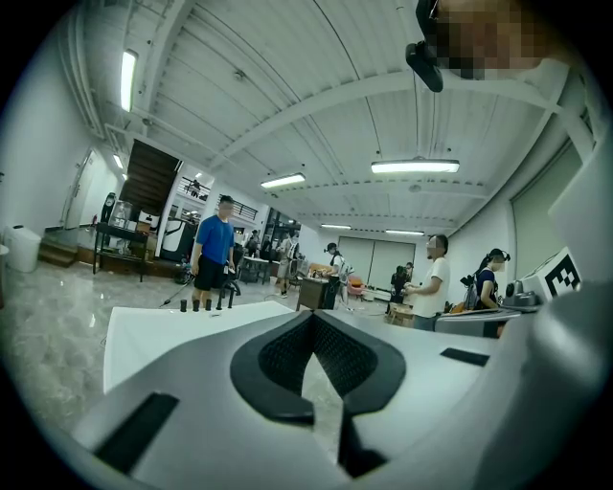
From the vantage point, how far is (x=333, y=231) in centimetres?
579.9

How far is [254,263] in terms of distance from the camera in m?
4.23

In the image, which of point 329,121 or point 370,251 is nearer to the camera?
point 329,121

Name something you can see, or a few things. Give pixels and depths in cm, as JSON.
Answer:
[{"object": "blue shirt", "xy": [213, 252], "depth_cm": 149.7}]

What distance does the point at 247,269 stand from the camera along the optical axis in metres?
4.04

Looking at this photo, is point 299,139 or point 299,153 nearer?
point 299,139

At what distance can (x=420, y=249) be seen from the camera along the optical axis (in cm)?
459.4

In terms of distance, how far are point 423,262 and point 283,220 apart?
5.70 metres

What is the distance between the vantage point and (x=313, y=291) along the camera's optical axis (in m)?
2.65

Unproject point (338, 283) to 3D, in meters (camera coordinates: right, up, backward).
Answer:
(0.543, -0.738, -2.515)

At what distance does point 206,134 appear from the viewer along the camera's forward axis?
1.87 m

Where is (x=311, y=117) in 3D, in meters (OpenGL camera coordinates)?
(0.043, 1.592, -1.485)

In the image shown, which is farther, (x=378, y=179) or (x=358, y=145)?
(x=378, y=179)

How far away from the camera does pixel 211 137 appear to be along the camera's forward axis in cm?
194.5

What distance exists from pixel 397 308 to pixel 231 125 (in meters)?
4.55

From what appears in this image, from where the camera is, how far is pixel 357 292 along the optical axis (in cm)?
482.1

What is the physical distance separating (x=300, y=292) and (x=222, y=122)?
10.656 feet

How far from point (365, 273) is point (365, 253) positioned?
779 mm
